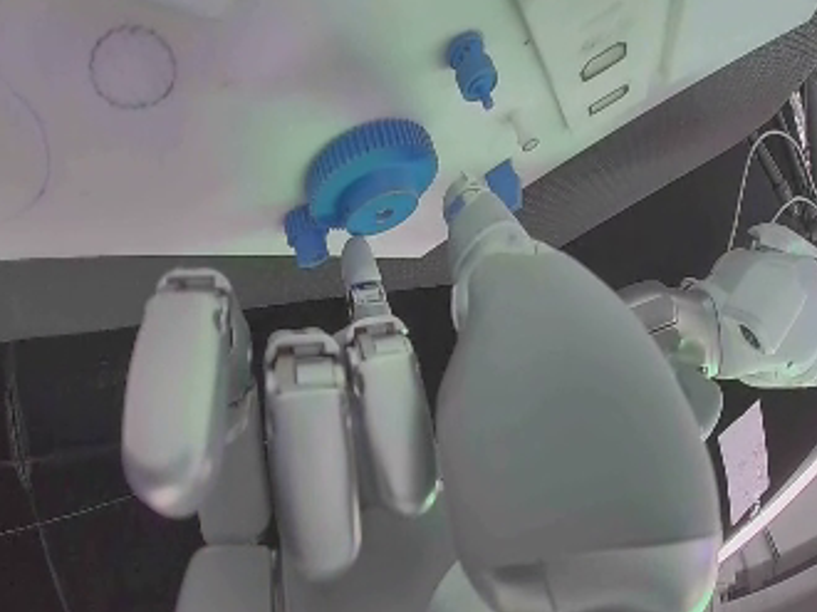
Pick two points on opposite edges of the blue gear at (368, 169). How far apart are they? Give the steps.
Actual size ≈ 4.2 cm
Opposite edges: (358, 128), (383, 229)
Size in pixels = √((383 - 358)² + (229 - 128)²) = 104 px
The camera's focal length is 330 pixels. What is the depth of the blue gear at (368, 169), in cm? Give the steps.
Depth = focal length × actual size / size in pixels = 330 × 4.2 / 104 = 13.3 cm
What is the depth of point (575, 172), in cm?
27.8
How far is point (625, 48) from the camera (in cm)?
12.0
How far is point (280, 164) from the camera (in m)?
0.12
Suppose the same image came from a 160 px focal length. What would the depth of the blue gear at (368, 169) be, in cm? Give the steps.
Depth = focal length × actual size / size in pixels = 160 × 4.2 / 104 = 6.5 cm
